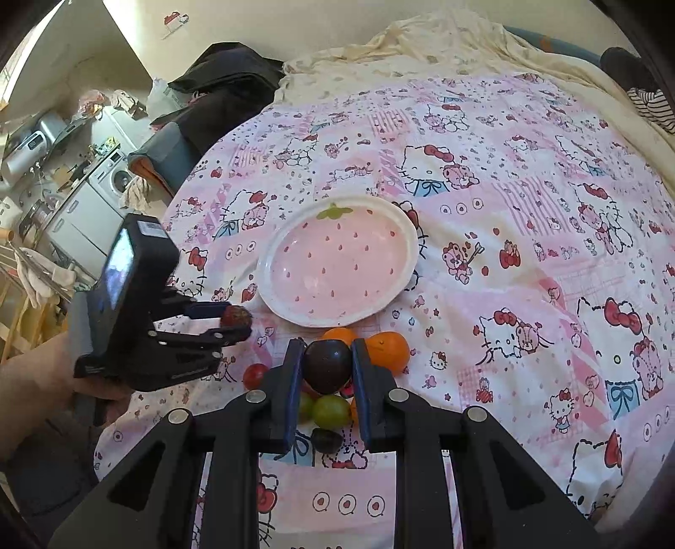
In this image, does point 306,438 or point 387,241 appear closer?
point 306,438

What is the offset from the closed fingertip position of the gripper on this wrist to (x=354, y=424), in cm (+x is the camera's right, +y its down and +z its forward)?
(2.3, 8.9, 7.4)

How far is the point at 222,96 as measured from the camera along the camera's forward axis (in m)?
0.780

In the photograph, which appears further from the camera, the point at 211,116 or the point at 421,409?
the point at 211,116

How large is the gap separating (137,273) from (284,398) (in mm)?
112

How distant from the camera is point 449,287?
245mm

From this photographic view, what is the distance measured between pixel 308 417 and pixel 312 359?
0.126 m

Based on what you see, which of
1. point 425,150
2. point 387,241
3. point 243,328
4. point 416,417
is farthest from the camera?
point 425,150

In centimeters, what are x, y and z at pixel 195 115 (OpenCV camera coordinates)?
(-40.6, -51.4, 61.0)

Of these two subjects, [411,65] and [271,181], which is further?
[411,65]

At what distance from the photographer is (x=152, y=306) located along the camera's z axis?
13.8 cm

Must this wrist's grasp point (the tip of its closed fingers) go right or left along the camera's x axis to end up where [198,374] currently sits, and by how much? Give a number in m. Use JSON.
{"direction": "left", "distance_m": 0.099}

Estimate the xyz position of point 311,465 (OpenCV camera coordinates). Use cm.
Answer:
(-1.3, 15.9, 18.5)

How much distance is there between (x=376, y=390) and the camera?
0.082 metres

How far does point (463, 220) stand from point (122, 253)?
33.3 centimetres

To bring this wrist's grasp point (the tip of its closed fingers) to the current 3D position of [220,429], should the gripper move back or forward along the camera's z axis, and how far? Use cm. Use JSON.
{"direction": "back", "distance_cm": 6.9}

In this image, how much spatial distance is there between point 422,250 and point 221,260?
0.289 m

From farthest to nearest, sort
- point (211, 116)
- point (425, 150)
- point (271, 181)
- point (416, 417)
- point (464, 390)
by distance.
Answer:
point (211, 116) → point (271, 181) → point (425, 150) → point (464, 390) → point (416, 417)

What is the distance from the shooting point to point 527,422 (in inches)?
5.57

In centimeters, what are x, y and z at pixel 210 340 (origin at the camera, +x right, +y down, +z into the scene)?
(-10.0, 5.1, 20.5)

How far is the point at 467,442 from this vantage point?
5.4cm

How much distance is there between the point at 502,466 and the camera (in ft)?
0.142

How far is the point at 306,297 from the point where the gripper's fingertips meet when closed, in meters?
0.185

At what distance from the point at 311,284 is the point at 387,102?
52.7cm

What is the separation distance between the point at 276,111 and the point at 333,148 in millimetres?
393

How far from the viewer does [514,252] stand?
0.228 meters

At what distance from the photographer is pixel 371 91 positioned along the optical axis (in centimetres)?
64.0
